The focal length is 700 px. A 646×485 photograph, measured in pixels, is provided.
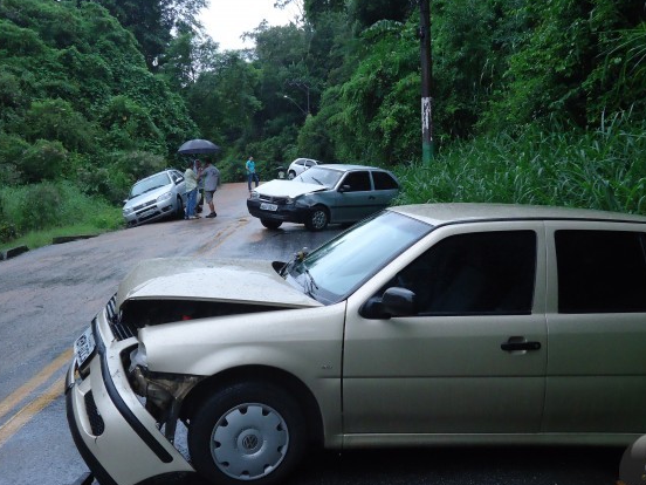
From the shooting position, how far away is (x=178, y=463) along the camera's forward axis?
138 inches

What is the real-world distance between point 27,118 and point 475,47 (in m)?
19.8

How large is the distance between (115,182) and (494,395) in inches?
1024

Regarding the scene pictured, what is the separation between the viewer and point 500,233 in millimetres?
4015

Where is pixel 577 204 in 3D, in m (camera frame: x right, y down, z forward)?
(2.79, -0.42, 7.58)

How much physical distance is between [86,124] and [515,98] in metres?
24.7

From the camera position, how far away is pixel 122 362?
150 inches

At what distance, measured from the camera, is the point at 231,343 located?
3634 millimetres

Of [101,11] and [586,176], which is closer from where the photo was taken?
[586,176]

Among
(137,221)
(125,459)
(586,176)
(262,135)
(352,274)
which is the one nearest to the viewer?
(125,459)

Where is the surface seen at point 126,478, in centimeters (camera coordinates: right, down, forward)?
(-96, 116, 345)

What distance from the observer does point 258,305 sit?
386 centimetres

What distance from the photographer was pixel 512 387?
12.4 ft

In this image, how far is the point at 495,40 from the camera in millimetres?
19190

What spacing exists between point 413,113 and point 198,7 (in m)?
40.9

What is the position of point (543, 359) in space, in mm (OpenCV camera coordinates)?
(1207, 637, 3782)

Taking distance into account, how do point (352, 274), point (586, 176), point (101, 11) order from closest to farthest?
point (352, 274)
point (586, 176)
point (101, 11)

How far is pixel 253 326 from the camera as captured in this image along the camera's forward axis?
371cm

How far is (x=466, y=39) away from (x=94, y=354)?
18427 millimetres

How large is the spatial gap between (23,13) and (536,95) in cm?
3271

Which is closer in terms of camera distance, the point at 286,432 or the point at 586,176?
the point at 286,432

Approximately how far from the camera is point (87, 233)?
17814 mm

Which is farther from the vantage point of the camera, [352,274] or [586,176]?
[586,176]
